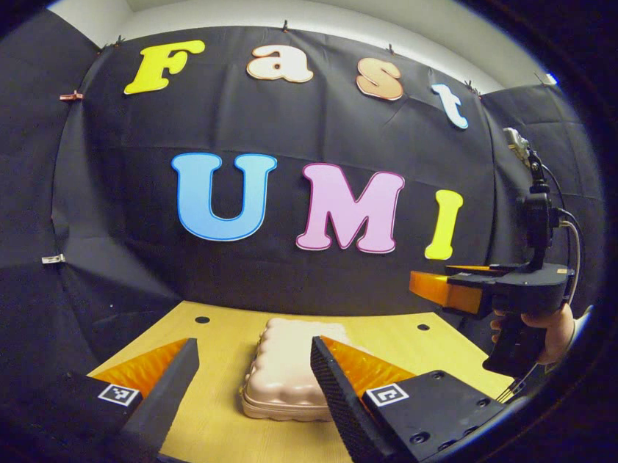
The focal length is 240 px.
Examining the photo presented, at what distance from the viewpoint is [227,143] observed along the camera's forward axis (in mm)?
759

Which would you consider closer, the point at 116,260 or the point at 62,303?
the point at 62,303

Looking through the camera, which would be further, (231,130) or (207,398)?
(231,130)

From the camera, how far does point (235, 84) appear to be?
29.32 inches

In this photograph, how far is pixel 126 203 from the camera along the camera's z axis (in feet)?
2.389

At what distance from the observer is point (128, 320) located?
747 millimetres

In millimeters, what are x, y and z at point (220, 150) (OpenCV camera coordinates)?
(-305, -339, 757)

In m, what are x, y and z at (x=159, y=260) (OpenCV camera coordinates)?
(-0.601, 0.136, 0.805)

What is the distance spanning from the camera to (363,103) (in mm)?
820

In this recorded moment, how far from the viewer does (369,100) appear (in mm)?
821

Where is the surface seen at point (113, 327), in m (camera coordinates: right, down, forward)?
(-0.812, 0.491, 0.670)

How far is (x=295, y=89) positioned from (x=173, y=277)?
1.010m

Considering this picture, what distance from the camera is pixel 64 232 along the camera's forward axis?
1.704ft

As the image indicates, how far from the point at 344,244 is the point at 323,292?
0.766 feet

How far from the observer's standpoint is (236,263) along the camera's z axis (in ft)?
2.796

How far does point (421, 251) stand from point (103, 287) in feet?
4.350

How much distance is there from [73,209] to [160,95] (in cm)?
65.5

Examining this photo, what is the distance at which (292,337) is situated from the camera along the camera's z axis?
581mm

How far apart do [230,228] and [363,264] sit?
1.747 feet

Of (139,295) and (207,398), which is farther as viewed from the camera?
(139,295)

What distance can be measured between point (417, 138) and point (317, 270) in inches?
29.05
